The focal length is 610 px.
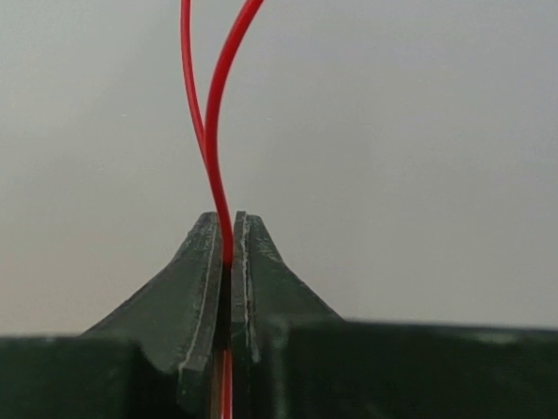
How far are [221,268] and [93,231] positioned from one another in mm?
431

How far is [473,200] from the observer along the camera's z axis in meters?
0.45

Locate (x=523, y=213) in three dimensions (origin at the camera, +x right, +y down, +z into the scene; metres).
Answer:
(0.176, 0.002, 0.457)

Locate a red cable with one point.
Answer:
(218, 193)

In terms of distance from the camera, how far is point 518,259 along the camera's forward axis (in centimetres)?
48.5

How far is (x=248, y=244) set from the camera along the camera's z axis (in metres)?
0.12

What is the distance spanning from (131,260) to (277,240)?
134mm

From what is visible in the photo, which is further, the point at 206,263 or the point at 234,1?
the point at 234,1

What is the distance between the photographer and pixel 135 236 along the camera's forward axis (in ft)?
1.67

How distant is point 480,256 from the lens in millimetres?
487

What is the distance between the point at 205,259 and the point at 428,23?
0.31 m

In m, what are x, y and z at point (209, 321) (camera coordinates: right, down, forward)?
(-0.010, 0.016, 0.088)

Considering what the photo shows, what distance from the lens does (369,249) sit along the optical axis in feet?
1.62

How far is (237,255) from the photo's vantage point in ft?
0.37

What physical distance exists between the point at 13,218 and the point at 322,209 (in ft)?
0.87

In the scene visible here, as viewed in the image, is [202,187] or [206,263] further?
[202,187]

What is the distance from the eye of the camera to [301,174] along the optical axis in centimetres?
45.4

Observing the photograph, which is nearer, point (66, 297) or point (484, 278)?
point (484, 278)
